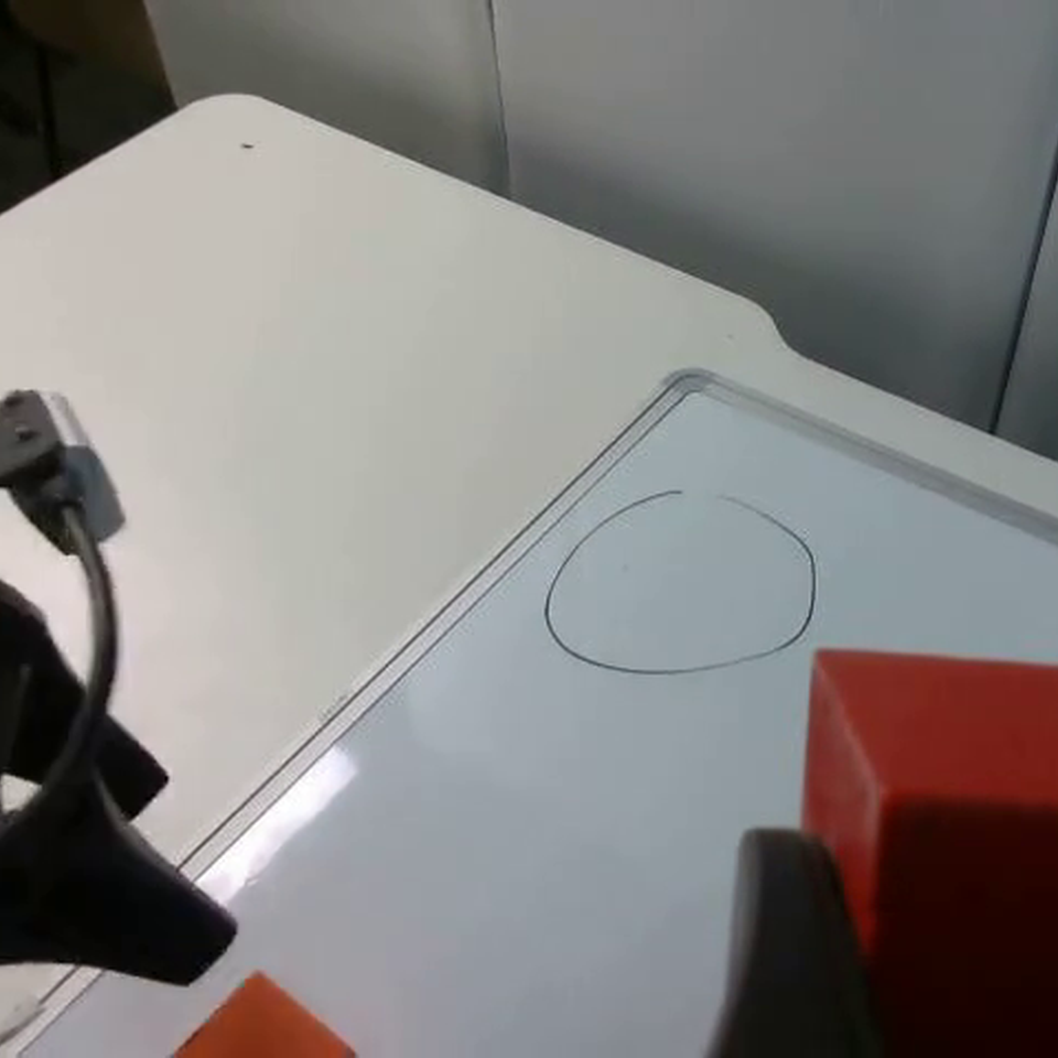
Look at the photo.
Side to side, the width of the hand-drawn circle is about 13.0 centimetres.
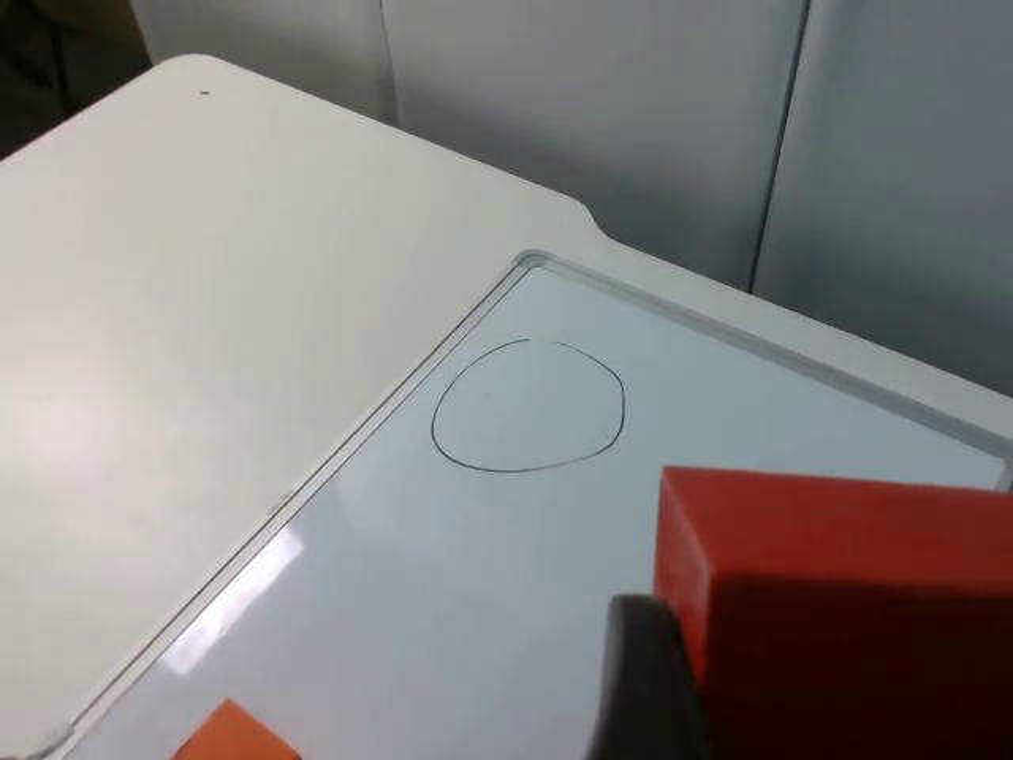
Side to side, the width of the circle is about 13.0 centimetres.
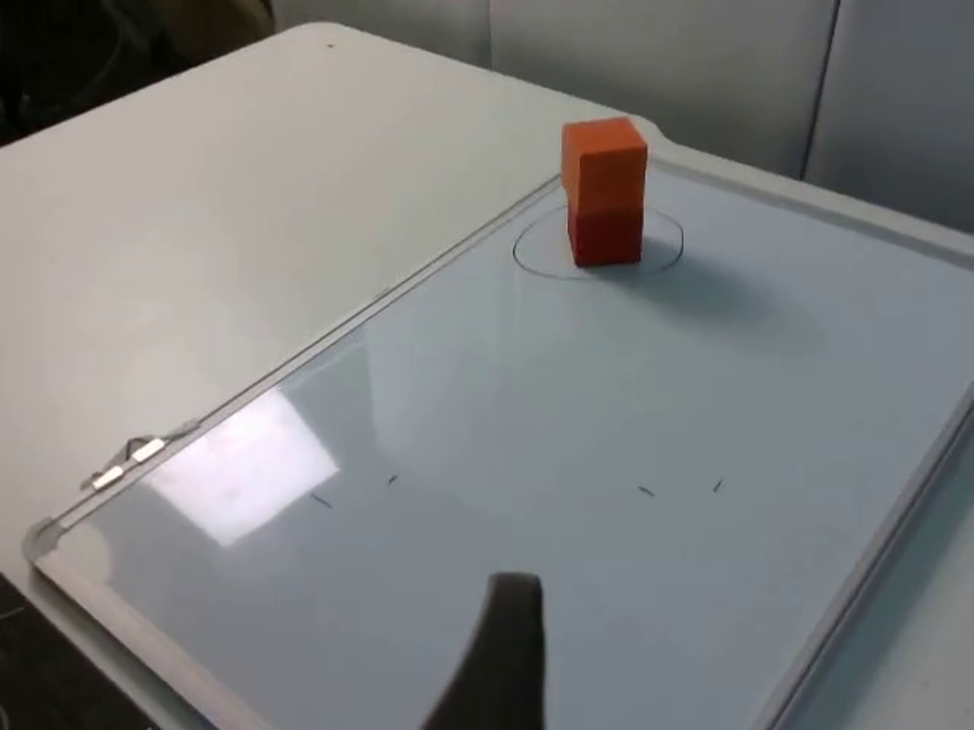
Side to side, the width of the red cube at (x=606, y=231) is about 5.3 centimetres.
